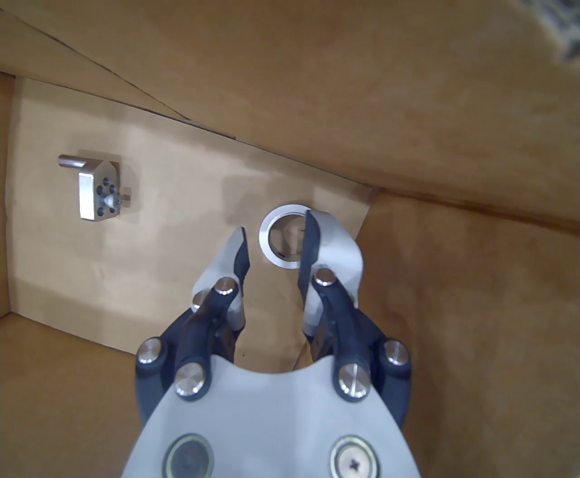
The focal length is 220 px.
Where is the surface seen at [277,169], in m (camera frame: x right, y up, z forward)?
(-0.003, 0.045, 0.159)

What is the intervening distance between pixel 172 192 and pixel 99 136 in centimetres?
6.6

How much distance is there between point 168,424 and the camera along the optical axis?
4.9 cm

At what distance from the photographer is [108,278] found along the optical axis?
0.602 ft

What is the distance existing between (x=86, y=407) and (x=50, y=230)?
0.146 m

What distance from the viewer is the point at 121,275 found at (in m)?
0.183

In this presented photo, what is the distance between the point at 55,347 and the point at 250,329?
0.590ft

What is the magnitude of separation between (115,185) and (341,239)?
169mm

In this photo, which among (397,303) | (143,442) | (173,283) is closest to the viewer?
(143,442)

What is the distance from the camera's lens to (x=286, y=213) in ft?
0.505

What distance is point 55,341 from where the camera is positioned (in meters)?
0.187

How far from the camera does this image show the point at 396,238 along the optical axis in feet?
0.408

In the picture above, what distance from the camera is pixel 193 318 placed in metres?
0.074

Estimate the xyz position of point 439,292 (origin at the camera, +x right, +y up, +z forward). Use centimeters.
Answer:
(6.7, -2.6, 8.6)

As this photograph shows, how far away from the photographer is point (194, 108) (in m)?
0.101

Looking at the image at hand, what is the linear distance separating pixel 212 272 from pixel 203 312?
2.2cm

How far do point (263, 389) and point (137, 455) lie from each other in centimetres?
3.2

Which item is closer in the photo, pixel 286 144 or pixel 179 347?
pixel 179 347

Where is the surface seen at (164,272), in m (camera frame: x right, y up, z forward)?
(-0.098, -0.036, 0.182)

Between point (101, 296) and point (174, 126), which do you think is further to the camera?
point (101, 296)

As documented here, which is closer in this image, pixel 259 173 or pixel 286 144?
pixel 286 144

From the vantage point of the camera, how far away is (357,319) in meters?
0.074

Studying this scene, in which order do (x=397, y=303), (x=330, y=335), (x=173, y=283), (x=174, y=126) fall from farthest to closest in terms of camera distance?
1. (x=173, y=283)
2. (x=174, y=126)
3. (x=397, y=303)
4. (x=330, y=335)
